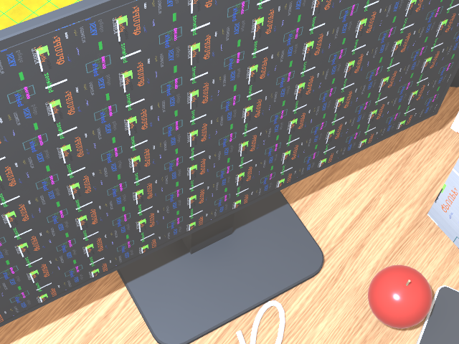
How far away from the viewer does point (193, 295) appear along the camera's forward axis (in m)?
0.85

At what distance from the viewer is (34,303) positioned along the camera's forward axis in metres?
0.74

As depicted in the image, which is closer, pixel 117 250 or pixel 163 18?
pixel 163 18

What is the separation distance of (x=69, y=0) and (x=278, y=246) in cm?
131.8

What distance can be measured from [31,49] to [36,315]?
0.45 m

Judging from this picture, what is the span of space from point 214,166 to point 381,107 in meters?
0.21

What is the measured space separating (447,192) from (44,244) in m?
0.47

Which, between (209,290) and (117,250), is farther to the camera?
(209,290)

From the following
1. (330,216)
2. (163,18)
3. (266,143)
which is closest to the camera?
(163,18)

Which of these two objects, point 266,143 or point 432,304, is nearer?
point 266,143

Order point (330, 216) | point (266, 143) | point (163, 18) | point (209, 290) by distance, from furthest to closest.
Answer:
point (330, 216) > point (209, 290) > point (266, 143) > point (163, 18)

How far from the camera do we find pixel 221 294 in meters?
0.85

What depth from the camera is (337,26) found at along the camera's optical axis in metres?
0.64

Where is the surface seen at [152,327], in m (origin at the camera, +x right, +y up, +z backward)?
(-0.084, -0.170, -0.828)

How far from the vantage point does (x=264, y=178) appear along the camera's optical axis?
797 millimetres

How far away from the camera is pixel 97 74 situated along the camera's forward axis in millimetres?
524

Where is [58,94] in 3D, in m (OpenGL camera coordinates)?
(-0.117, 0.053, -0.519)

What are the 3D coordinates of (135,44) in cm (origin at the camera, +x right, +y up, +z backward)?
(-6.5, 8.7, -52.0)

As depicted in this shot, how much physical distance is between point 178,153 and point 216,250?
0.803 ft

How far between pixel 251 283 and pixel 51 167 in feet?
1.15

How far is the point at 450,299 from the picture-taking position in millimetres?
865

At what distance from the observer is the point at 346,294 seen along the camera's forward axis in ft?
2.86

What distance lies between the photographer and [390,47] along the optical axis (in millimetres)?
718
